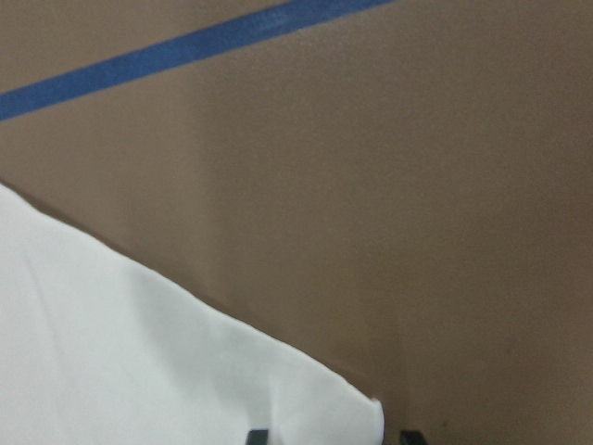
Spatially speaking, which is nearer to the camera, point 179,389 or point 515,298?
point 515,298

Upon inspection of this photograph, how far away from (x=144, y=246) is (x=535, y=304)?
14.1 centimetres

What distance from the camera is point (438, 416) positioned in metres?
0.153

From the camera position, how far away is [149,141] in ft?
0.522

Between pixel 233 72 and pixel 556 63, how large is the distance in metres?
0.107

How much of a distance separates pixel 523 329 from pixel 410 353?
0.039 metres

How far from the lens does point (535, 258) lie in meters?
0.143

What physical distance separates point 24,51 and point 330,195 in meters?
0.129

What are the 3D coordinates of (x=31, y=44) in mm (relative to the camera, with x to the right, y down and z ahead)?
(-101, -68, 163)

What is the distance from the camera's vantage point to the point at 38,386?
6.89 inches

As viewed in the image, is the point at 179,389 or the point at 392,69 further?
the point at 179,389

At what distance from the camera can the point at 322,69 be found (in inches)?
5.80

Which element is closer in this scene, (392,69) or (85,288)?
(392,69)

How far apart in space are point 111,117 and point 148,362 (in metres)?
0.095

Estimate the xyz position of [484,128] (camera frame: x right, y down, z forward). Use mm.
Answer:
(61, -31, 141)

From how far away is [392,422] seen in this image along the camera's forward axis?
15.5 centimetres

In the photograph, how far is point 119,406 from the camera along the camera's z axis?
17.0cm

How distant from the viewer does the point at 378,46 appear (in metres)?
0.144

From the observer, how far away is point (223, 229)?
0.158 m

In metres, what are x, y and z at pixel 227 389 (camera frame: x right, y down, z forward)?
(-0.027, 0.064, 0.162)

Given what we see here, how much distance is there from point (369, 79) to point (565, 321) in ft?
0.343
